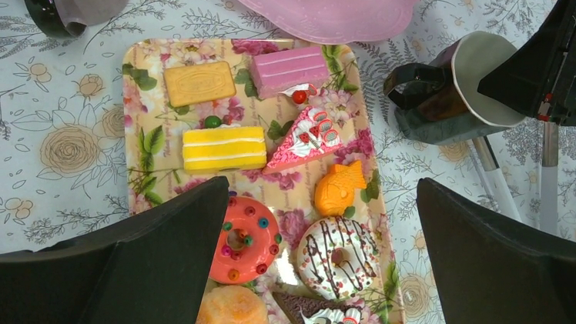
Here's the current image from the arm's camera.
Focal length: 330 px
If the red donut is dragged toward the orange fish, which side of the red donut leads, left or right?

right

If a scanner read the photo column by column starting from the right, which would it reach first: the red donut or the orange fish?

the orange fish

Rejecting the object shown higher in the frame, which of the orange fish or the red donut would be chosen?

the red donut

